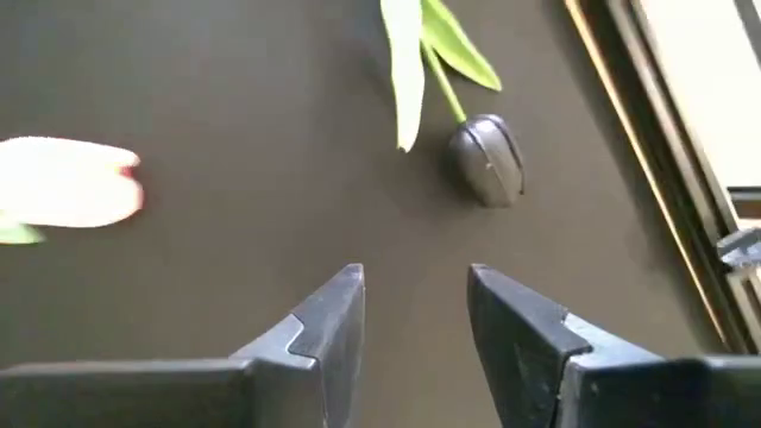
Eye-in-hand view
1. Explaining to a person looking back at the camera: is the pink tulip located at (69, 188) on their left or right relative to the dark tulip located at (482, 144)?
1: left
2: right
2: right
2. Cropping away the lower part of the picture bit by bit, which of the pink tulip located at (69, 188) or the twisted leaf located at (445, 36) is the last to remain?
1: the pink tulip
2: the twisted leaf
2: the twisted leaf
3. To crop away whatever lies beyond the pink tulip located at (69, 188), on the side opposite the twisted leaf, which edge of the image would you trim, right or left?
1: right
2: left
2: left
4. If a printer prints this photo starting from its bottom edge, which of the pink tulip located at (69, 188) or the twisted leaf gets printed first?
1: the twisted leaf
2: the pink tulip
2: the pink tulip
